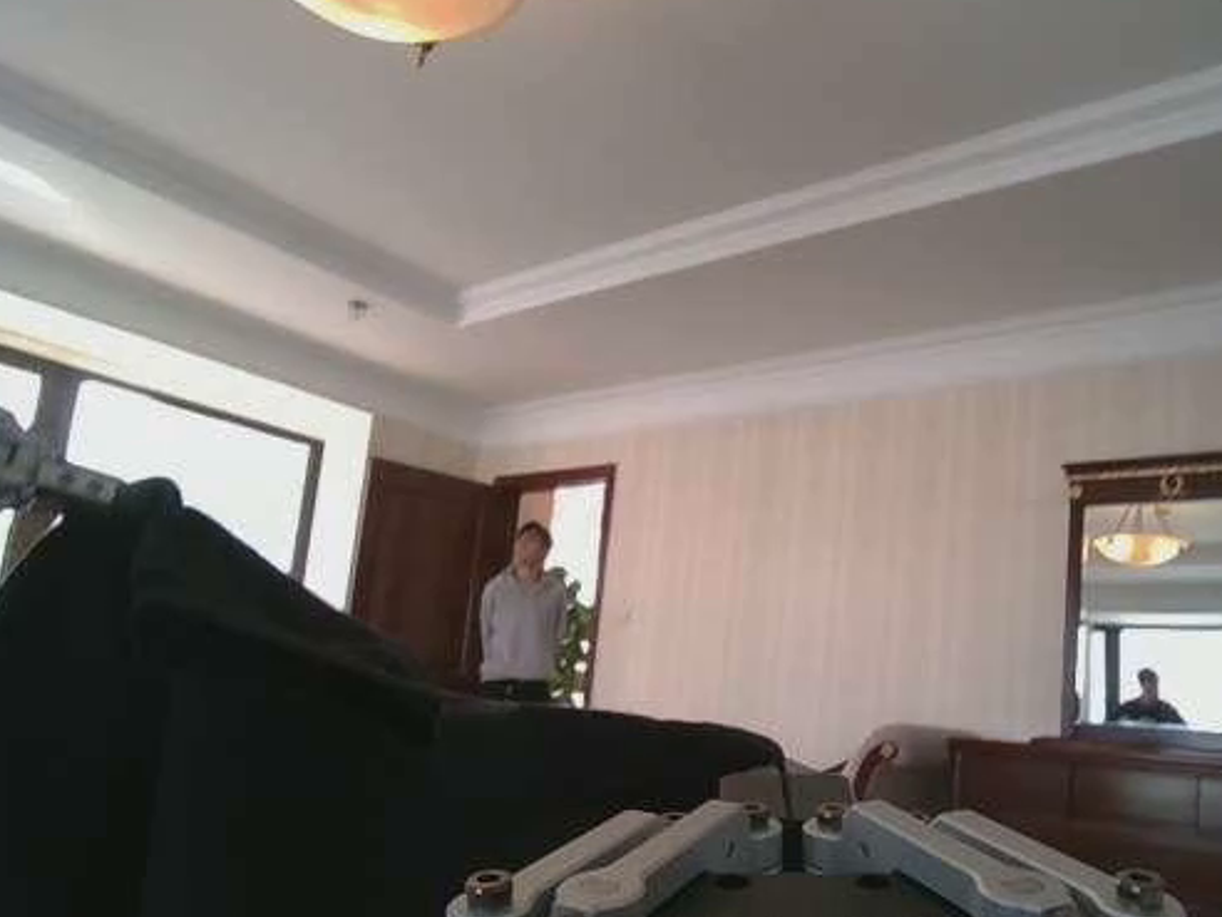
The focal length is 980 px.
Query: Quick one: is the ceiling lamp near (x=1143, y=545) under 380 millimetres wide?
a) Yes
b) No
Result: a
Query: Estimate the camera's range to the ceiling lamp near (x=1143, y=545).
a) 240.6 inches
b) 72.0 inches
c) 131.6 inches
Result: c
